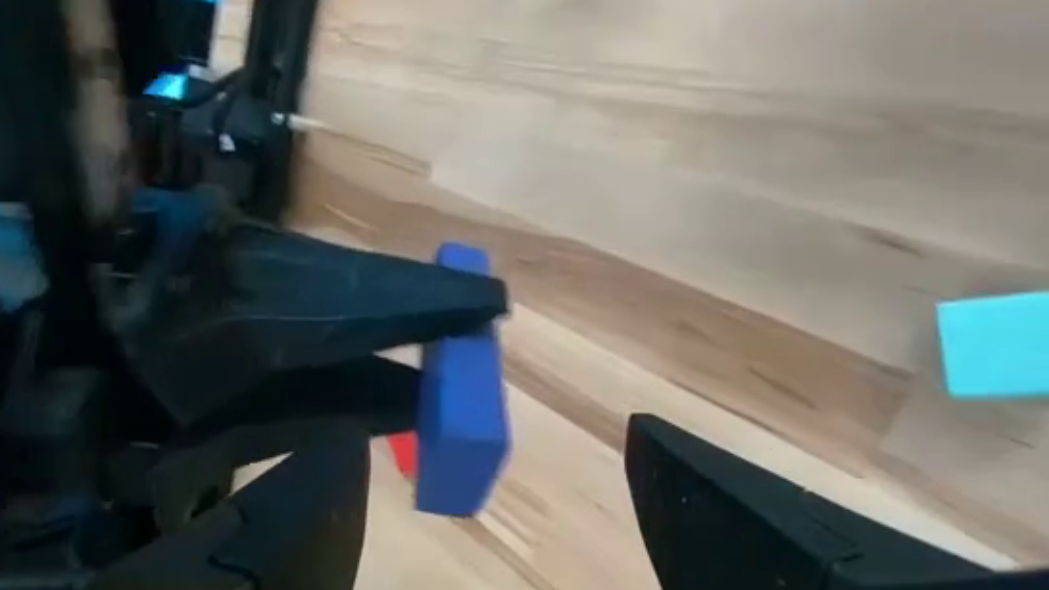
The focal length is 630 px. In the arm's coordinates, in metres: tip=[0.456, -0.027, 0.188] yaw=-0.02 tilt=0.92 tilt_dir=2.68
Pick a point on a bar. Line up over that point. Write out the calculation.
Bar: pixel (463, 402)
Spot straight below the gripper: (858, 383)
Gap right in the image ≈ -0.017 m
Gap up in the image ≈ 0.005 m, after correcting for the viewing angle (in raw pixels, the point is below the landing spot)
Image right, in the arm's axes = (cos(yaw), sin(yaw)) = (cos(-0.02), sin(-0.02)) = (1.000, -0.020)
Image up, in the arm's axes = (-sin(yaw), cos(yaw)) = (0.020, 1.000)
Move = gap right × image right + gap up × image up = -0.017 × (1.000, -0.020) + 0.005 × (0.020, 1.000) = (-0.017, 0.005) m
Target = tip + move = (0.456, -0.027) + (-0.017, 0.005) = (0.439, -0.022) m
Distance to move = √((-0.017)² + 0.005²) = 0.018 m
Lined up already (within 0.02 m)? 0.018 < 0.02, so yes
